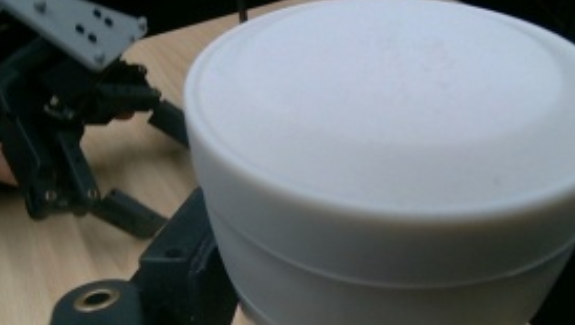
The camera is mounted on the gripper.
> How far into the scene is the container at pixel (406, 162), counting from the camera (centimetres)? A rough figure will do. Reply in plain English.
The image puts the container at pixel (406, 162) at a depth of 5 cm.
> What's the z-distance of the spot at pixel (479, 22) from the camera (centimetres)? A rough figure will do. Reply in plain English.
The camera depth at the spot at pixel (479, 22) is 8 cm.
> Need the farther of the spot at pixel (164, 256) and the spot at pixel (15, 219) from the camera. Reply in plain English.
Of the spot at pixel (164, 256) and the spot at pixel (15, 219), the camera is farther from the spot at pixel (15, 219).
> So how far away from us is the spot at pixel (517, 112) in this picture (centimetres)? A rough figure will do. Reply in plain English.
The spot at pixel (517, 112) has a depth from the camera of 6 cm.
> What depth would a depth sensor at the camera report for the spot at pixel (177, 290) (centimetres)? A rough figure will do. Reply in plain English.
From the lens, the spot at pixel (177, 290) is about 7 cm away.
